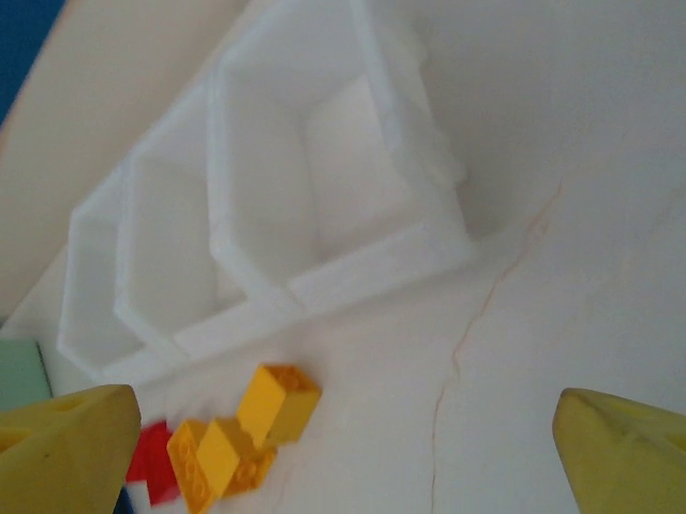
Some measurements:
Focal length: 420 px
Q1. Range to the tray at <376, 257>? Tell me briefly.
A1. In camera coordinates, the tray at <376, 257> has a depth of 0.206 meters.

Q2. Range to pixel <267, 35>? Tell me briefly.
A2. In camera coordinates, pixel <267, 35> has a depth of 0.258 meters.

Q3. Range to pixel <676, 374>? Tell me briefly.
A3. In camera coordinates, pixel <676, 374> has a depth of 0.158 meters.

